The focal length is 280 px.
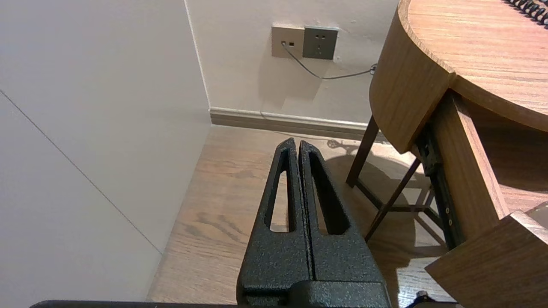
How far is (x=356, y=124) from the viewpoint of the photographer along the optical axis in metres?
0.887

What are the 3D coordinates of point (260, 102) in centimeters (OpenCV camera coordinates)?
(-4.3, -17.2, 86.3)

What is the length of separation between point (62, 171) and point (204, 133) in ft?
1.691

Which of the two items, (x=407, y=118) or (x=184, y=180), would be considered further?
(x=184, y=180)

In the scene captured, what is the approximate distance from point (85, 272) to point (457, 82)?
584 millimetres

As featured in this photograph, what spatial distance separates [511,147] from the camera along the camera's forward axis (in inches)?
15.87

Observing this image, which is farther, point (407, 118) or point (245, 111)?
point (245, 111)

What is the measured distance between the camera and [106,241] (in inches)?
18.71

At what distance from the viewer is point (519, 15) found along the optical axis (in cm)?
38.3

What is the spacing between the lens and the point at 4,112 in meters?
0.298

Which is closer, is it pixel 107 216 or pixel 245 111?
pixel 107 216

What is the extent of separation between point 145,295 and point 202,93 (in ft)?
1.786

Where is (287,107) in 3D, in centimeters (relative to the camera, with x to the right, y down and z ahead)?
(4.0, -15.9, 86.7)

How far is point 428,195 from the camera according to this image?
0.799 meters

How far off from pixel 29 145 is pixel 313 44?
59.5cm

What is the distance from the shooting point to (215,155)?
0.867m

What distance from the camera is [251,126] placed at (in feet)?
3.072

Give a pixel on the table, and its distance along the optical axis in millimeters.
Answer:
(411,85), 358 millimeters
